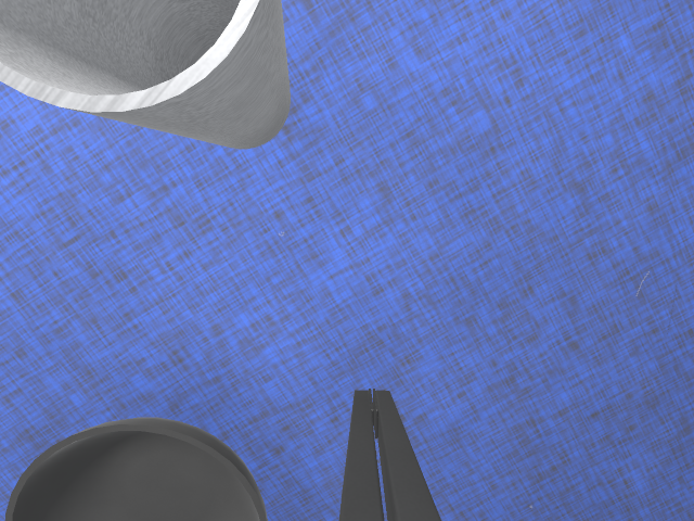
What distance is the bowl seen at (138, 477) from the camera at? 17.3 cm
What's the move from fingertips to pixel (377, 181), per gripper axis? right 0.4 cm, then up 9.5 cm, then forward 3.0 cm
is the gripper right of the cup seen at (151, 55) yes
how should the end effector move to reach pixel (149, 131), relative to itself left 10.2 cm, then up 11.7 cm, then forward 2.5 cm
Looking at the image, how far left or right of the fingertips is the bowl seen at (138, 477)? left 12.2 cm
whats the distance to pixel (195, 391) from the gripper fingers 9.6 cm
